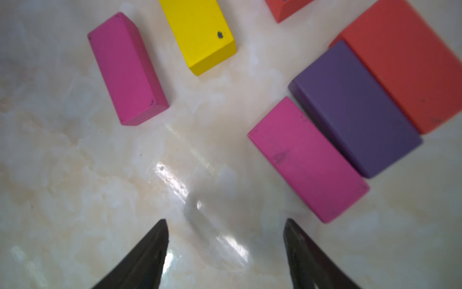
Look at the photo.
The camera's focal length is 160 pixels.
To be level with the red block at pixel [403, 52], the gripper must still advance 2.3 cm.
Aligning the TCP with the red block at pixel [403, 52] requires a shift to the right.
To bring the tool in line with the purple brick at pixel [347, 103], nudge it right.
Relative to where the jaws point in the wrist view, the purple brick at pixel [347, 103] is 6.6 cm up.
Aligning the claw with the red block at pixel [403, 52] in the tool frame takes 8.3 cm right and 8.8 cm up.
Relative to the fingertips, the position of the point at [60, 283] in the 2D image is lower.
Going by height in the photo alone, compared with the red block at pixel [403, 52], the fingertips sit lower.
